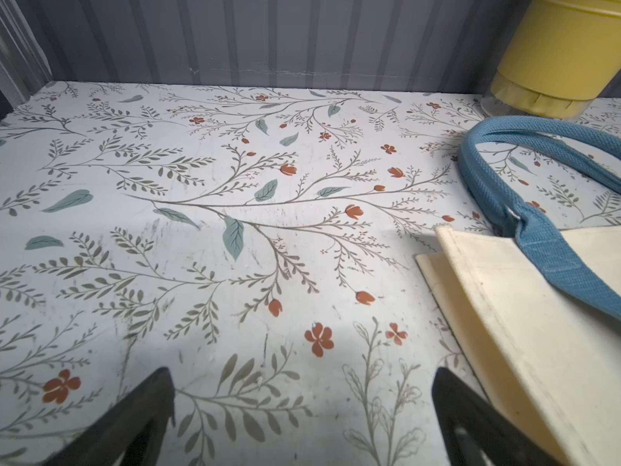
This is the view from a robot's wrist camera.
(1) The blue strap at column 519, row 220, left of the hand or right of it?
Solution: Right
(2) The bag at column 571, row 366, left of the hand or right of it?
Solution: Right
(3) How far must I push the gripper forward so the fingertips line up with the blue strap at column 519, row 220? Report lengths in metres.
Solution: About 0.113 m
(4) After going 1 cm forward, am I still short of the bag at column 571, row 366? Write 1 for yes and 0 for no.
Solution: 1
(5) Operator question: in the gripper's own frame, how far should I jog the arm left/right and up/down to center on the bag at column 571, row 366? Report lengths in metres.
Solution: Right 0.136 m; down 0.028 m
